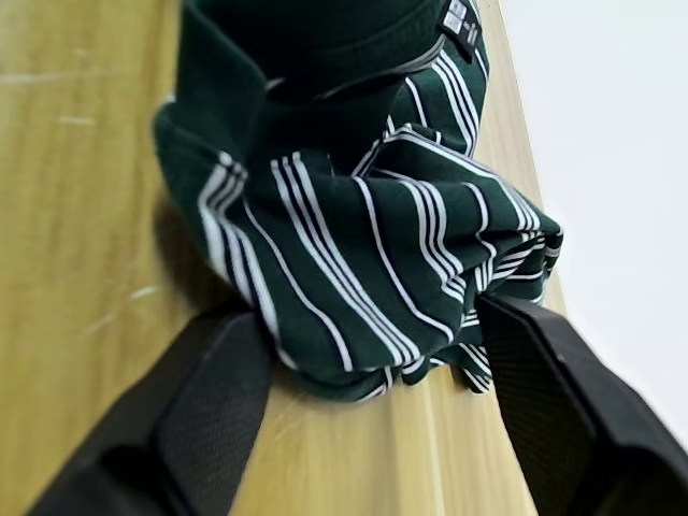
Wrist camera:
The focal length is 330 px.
[request] For this image, is the spot at pixel 320,419 less than 5.2 cm away from the camera?
(A) No
(B) Yes
[reply] A
[request] Give the range difference of the spot at pixel 679,87 relative to the spot at pixel 202,388.
(A) 45.7 cm
(B) 23.5 cm
[reply] A
[request] Camera distance of the spot at pixel 22,468?
(A) 6.6 cm
(B) 4.5 cm
[reply] A
